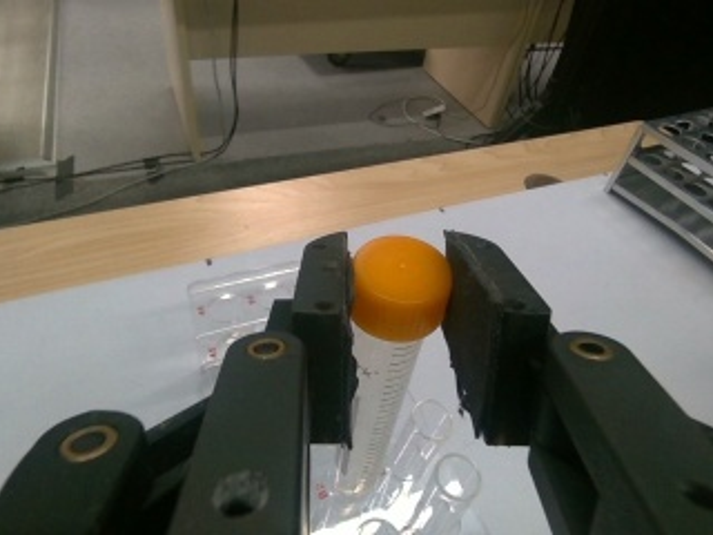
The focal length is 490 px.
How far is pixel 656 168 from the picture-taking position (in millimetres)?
428

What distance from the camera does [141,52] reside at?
83.17 inches

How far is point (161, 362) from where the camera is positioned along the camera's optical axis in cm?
28.5

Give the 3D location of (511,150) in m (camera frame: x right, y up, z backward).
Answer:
(0.174, 0.131, -0.546)

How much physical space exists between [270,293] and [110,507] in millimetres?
192

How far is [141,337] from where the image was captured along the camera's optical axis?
0.967 ft

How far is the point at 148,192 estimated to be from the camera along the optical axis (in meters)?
1.44

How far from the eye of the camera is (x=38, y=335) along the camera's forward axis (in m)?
0.29

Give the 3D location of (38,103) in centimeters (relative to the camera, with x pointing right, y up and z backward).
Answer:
(-115.0, 59.3, -171.6)

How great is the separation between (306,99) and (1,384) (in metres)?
1.85

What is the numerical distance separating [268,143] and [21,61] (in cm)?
114.8

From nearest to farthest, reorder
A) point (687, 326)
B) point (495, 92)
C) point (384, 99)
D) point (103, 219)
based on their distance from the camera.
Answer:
point (687, 326)
point (103, 219)
point (495, 92)
point (384, 99)

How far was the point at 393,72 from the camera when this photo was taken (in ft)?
7.35

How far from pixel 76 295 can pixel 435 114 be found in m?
1.87

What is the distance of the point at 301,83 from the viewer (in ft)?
6.73

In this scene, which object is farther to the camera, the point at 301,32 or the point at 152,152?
the point at 152,152

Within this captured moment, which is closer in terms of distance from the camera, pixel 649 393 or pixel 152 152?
pixel 649 393

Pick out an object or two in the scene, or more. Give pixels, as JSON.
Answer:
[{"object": "orange cap", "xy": [402, 286]}, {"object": "clear rack", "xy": [243, 306]}, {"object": "tube", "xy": [382, 357]}]
